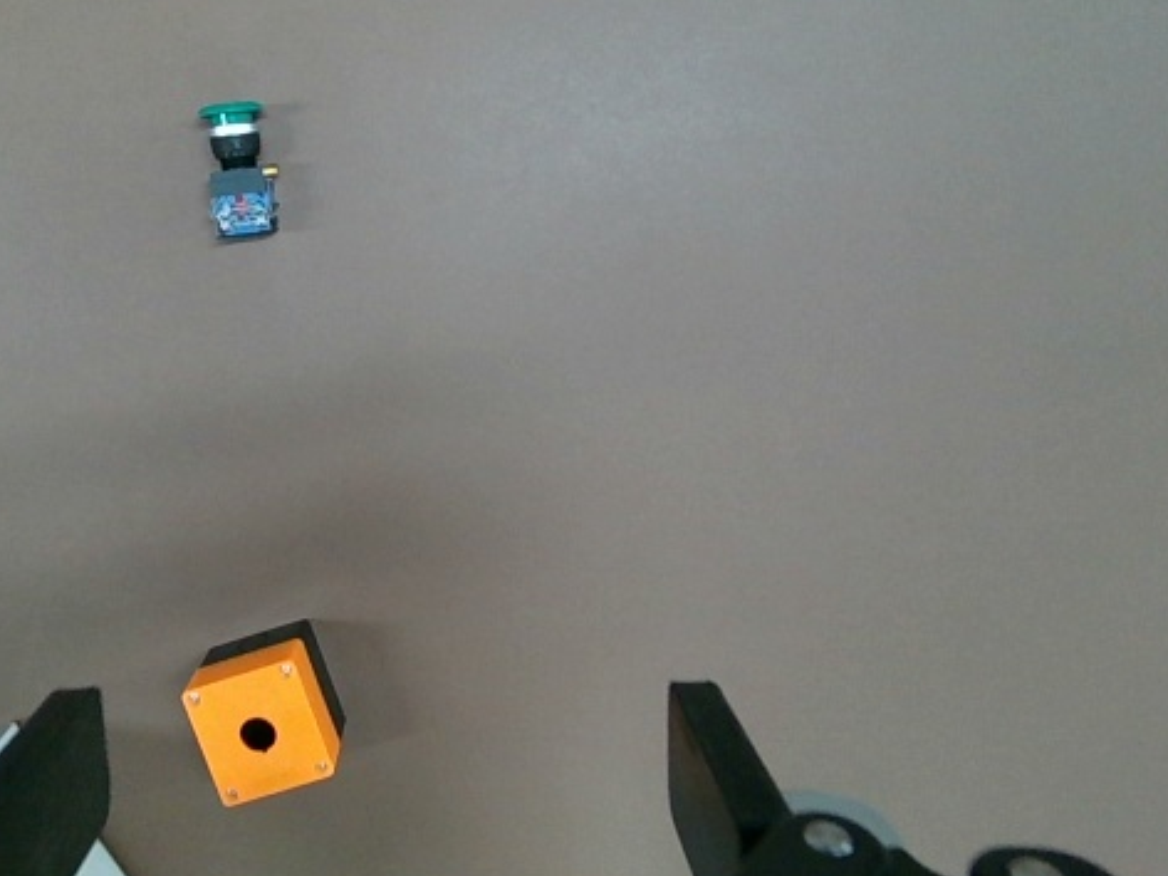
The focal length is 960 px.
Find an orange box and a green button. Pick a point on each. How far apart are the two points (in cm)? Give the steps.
Orange box: at (261, 711), depth ≈ 57.0 cm
Green button: at (241, 171), depth ≈ 56.1 cm
Gap across the image ≈ 32.0 cm
Depth gap = 57.0 - 56.1 = 0.9 cm
Straight-line distance = √(gap across the image² + depth gap²) = √(32.0² + 0.9²) = 32.0 cm
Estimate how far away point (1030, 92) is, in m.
0.574
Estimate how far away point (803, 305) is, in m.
0.594
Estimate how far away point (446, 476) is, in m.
0.613
